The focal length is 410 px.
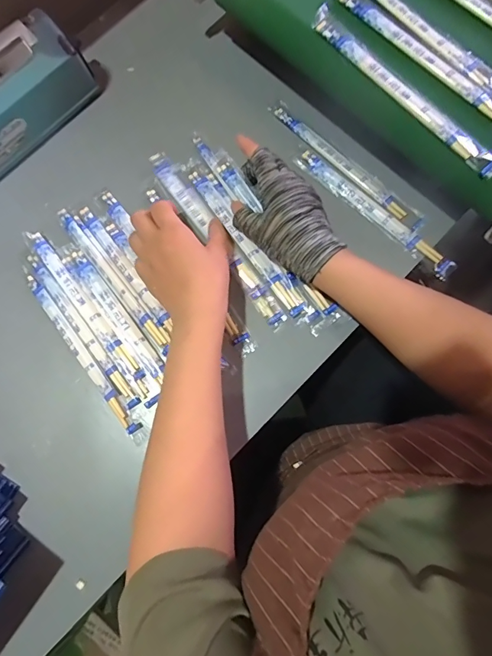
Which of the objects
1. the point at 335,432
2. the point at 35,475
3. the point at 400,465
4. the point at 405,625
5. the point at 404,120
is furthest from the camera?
the point at 335,432

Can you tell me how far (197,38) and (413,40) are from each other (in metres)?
0.26

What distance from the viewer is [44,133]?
48.0cm

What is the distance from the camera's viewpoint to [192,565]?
0.933 feet

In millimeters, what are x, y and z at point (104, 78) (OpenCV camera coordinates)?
(-175, -308, 508)

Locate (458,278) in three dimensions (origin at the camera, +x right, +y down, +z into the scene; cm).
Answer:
(42.6, -9.9, 82.2)

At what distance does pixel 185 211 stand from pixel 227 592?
1.179 ft

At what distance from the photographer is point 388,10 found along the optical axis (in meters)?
0.39

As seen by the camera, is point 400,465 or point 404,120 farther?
point 404,120

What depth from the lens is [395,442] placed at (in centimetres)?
29.7

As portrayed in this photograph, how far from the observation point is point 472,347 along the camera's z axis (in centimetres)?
35.4

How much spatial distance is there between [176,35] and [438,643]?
61.6 centimetres

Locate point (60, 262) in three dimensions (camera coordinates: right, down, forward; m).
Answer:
(-0.201, -0.071, 0.446)

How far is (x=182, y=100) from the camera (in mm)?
505

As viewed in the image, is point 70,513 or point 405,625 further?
point 70,513

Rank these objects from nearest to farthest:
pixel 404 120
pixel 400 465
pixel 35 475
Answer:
pixel 400 465 < pixel 404 120 < pixel 35 475

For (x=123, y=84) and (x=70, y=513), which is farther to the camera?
(x=123, y=84)

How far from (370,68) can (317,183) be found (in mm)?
118

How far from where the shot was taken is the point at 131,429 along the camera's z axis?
16.40 inches

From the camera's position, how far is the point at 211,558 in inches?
11.61

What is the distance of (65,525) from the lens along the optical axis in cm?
42.4

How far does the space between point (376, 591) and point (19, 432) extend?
1.305 ft

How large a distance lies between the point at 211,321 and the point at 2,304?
30.5cm
